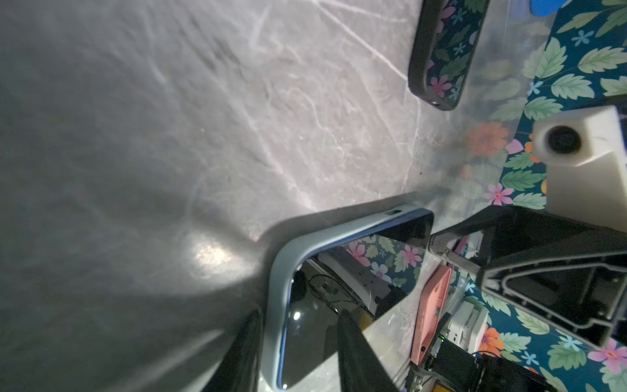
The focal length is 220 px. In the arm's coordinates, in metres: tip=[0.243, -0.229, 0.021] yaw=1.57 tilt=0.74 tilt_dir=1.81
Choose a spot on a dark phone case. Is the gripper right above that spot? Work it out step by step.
Dark phone case: pixel (451, 19)
Spot straight below the gripper: (298, 324)
Gap right in the picture ≈ 0.128 m
Gap up in the picture ≈ 0.135 m
Picture right, in the arm's axes = (cos(yaw), sin(yaw)) = (cos(1.57), sin(1.57)) = (0.001, 1.000)
Picture up, in the arm's axes = (-sin(yaw), cos(yaw)) = (-1.000, 0.001)
Move = gap right × picture right + gap up × picture up = 0.128 × (0.001, 1.000) + 0.135 × (-1.000, 0.001) = (-0.135, 0.128) m
Target = tip + move = (0.243, -0.229) + (-0.135, 0.128) = (0.108, -0.101) m
Length of the move = √((-0.135)² + 0.128²) = 0.186 m
Lined up (within 0.02 m)? 0.186 ≥ 0.02, so no
